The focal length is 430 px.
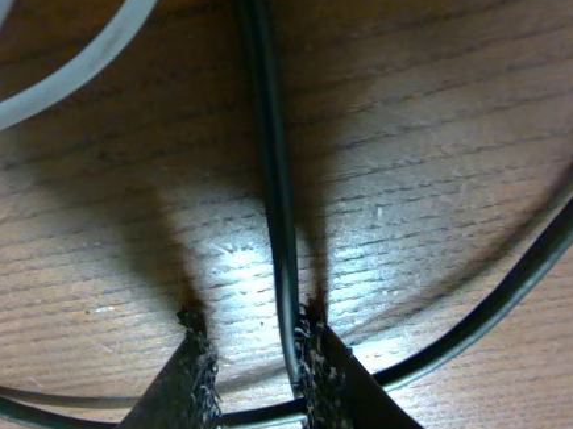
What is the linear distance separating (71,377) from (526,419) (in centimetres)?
12.1

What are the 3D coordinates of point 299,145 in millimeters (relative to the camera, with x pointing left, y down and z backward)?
(-2, -11, -69)

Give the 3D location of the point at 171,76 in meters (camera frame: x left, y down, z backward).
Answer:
(0.017, -0.020, -0.061)

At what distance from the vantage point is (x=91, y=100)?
62mm

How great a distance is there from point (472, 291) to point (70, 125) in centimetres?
8.3

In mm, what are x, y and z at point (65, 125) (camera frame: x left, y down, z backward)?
(35, -14, -63)

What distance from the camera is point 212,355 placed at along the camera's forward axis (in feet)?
0.320

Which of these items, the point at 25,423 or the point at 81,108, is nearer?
the point at 81,108

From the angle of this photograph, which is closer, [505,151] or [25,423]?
[505,151]

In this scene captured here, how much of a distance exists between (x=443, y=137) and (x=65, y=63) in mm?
59

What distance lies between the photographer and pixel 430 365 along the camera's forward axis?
0.334 feet

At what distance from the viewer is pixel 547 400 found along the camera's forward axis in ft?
0.390

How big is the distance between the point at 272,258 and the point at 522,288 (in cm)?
5.0

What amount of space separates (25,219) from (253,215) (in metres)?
0.041

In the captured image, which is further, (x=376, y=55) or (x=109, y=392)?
(x=109, y=392)

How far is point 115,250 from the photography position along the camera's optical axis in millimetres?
78

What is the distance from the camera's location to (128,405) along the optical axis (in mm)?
107

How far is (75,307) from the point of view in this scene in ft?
0.281

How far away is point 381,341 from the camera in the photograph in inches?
3.92

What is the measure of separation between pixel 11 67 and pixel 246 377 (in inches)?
3.21

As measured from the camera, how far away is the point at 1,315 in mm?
85
